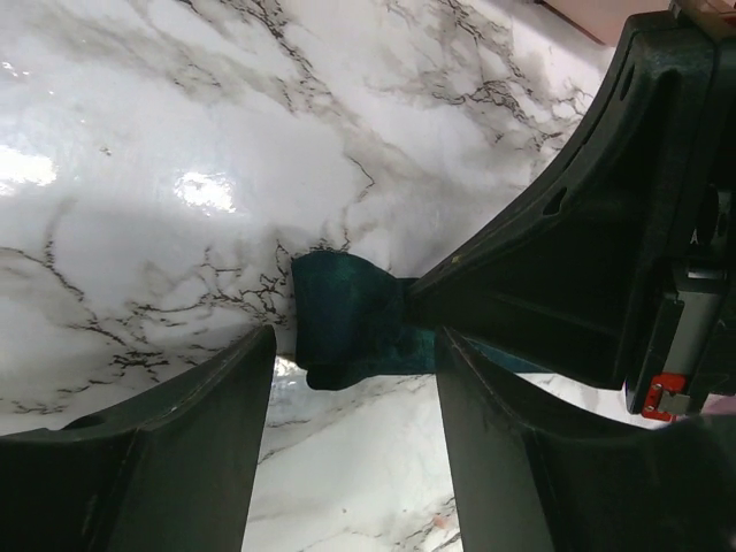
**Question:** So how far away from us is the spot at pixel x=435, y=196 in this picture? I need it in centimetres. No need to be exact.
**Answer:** 20 centimetres

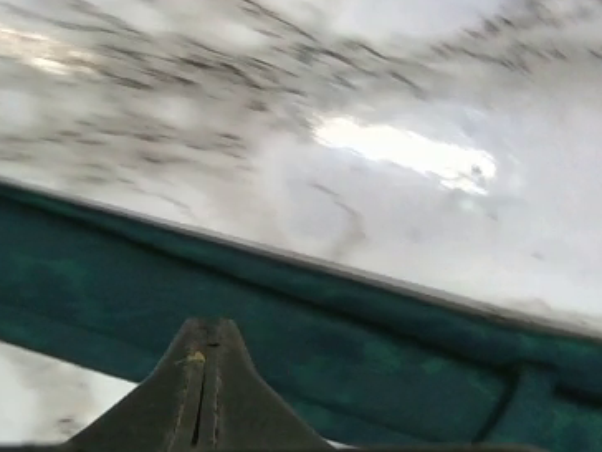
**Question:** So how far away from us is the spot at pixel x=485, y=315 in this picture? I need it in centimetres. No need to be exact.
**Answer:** 21 centimetres

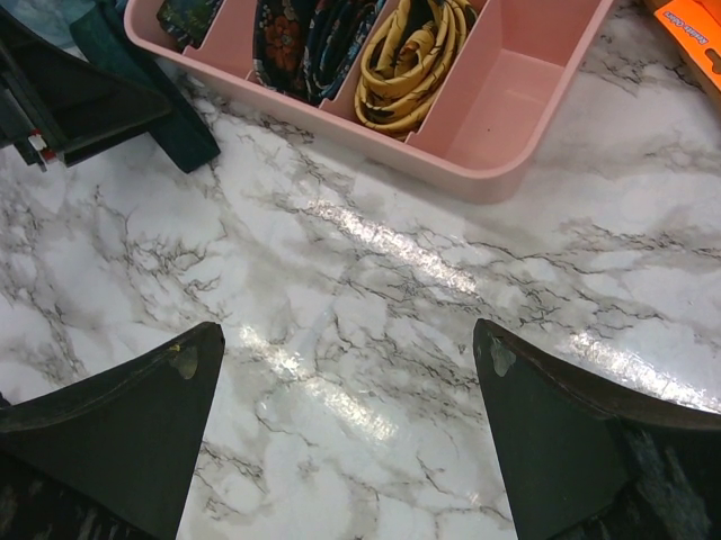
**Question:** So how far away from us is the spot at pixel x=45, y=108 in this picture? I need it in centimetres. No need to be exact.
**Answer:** 27 centimetres

